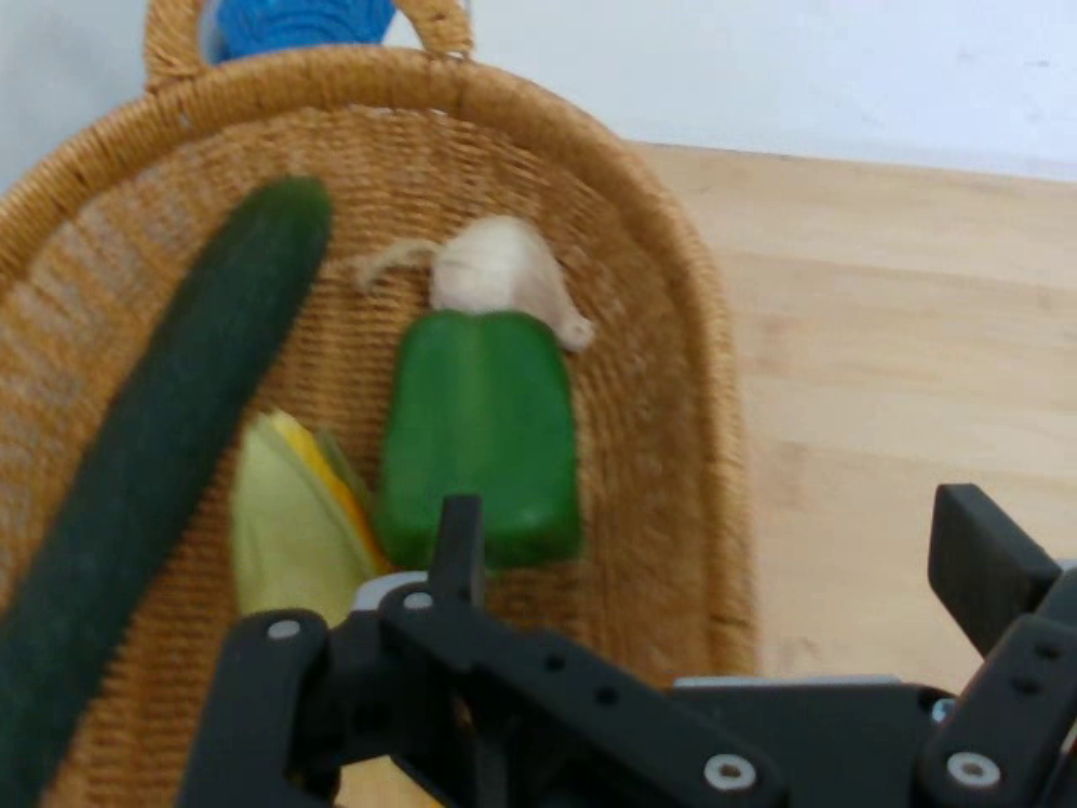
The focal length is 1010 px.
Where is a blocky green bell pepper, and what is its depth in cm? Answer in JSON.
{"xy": [480, 435], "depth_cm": 28.8}
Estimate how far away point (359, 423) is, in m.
0.36
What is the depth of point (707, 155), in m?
0.40
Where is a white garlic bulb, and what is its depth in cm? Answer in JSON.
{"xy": [492, 271], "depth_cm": 32.2}
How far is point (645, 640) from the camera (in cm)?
31.9
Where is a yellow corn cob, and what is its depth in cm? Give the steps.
Pixel: (290, 520)
Endpoints: (231, 517), (366, 517)
Apparent span = 366 − 231 = 135 px
True span ≈ 4.0 cm
Depth = focal length × true span / apparent span = 1010 × 4.0 / 135 = 29.9 cm
